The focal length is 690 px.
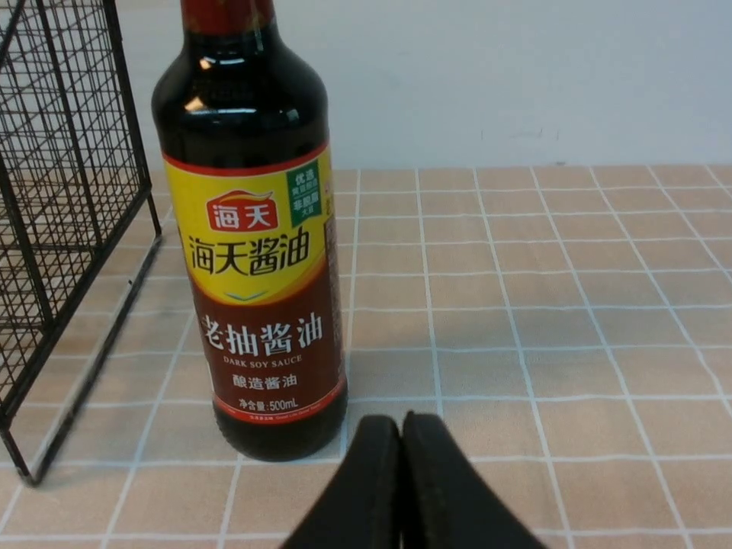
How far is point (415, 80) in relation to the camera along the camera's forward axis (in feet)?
1.873

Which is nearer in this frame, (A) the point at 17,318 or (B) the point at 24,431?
(B) the point at 24,431

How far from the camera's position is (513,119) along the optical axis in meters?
0.589

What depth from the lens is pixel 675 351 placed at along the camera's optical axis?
1.297 feet

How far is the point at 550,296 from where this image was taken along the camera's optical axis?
0.445 meters

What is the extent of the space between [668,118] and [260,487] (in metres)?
0.463

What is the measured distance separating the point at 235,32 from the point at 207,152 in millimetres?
42

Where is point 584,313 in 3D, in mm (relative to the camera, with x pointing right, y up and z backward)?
(136, -25, -429)

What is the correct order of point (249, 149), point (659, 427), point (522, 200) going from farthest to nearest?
point (522, 200), point (659, 427), point (249, 149)

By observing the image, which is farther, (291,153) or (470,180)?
(470,180)

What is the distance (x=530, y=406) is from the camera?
362 millimetres

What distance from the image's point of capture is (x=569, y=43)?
55.1cm

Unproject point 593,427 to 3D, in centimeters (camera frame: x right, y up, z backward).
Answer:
(11.5, -7.7, -34.7)

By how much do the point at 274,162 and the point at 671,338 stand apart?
276 mm

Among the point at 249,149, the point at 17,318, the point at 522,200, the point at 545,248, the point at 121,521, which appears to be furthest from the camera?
the point at 522,200

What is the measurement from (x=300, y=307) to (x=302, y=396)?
0.163 feet

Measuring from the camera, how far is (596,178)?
1.926 ft

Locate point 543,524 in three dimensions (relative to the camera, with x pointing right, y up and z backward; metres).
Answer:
(0.077, -0.109, -0.300)

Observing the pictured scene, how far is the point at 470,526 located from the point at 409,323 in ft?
1.146

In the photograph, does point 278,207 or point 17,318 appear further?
point 17,318

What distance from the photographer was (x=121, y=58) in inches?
17.12

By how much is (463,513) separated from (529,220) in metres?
0.469

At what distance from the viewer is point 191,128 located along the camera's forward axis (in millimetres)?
241
